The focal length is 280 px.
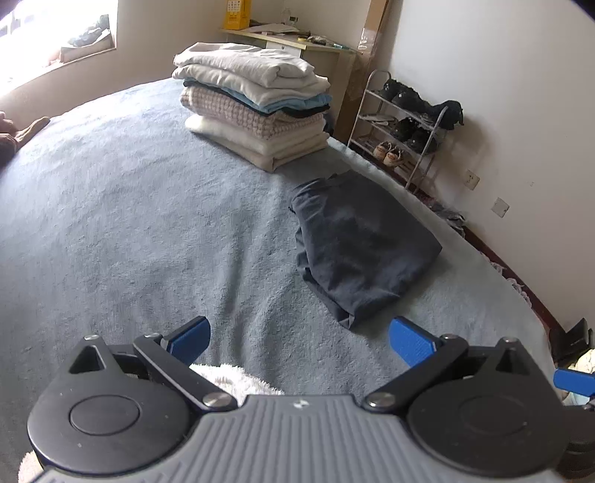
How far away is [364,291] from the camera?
0.386 metres

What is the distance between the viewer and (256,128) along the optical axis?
496 millimetres

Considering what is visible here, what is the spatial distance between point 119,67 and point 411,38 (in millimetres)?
1702

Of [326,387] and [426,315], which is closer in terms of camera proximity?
[326,387]

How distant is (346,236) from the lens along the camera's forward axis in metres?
0.427

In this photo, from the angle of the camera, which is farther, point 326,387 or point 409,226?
point 409,226

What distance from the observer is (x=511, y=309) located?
0.453m

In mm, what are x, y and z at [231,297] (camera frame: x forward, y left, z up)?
(373, 95, -61)

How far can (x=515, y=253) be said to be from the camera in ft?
3.997

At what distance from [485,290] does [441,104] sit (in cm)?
103.2

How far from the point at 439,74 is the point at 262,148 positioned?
1.194 m

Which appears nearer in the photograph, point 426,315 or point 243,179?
point 426,315

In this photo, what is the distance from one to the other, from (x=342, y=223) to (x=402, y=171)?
1219 mm

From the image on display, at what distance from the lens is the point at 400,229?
0.471 meters

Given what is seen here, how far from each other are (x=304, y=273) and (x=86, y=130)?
799mm

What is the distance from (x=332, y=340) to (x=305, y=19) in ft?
6.432

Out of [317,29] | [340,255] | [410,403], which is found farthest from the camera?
[317,29]

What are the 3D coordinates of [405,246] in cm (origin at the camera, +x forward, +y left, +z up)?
(45.2, -18.0, 1.1)

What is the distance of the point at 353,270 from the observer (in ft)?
1.305

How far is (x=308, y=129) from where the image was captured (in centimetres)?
59.8

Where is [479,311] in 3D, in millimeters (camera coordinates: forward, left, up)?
(434, -336, -109)

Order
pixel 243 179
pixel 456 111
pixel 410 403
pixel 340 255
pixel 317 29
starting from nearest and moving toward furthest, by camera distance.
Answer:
pixel 410 403, pixel 340 255, pixel 243 179, pixel 456 111, pixel 317 29

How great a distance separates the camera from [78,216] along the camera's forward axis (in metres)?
0.403
